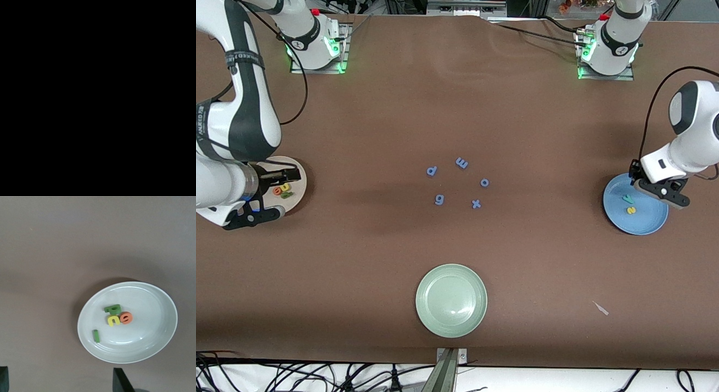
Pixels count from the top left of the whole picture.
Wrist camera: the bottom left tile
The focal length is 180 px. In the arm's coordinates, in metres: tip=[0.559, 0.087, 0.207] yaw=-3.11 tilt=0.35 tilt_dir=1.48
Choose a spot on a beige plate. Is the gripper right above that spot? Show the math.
Beige plate: at (155, 347)
Where the gripper would land: (72, 289)
Offset right in the picture ≈ 0.182 m
Offset up in the picture ≈ -0.127 m
Picture right, in the arm's axes = (cos(yaw), sin(yaw)) = (cos(-3.11), sin(-3.11)) = (-1.000, -0.032)
Picture up, in the arm's axes = (-sin(yaw), cos(yaw)) = (0.032, -1.000)
Move = offset right × picture right + offset up × picture up = 0.182 × (-1.000, -0.032) + (-0.127) × (0.032, -1.000) = (-0.186, 0.121) m
Target = tip + move = (0.559, 0.087) + (-0.186, 0.121) = (0.373, 0.208) m
Length of the move = √((-0.186)² + 0.121²) = 0.222 m
Lined up (within 0.02 m)? 0.222 ≥ 0.02, so no
